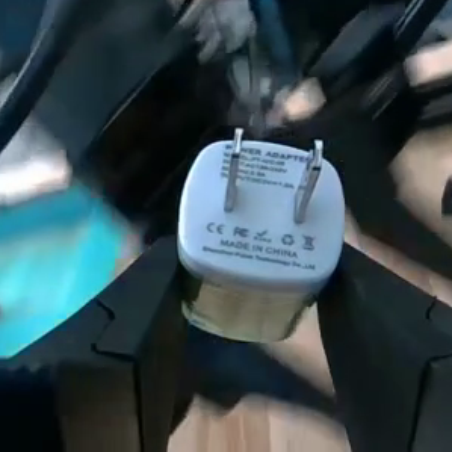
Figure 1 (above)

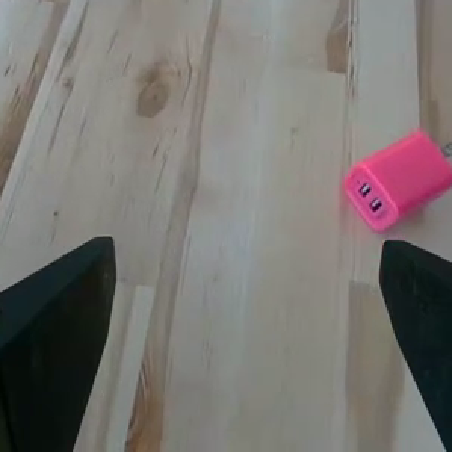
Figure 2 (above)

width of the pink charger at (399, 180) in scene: 34 mm.
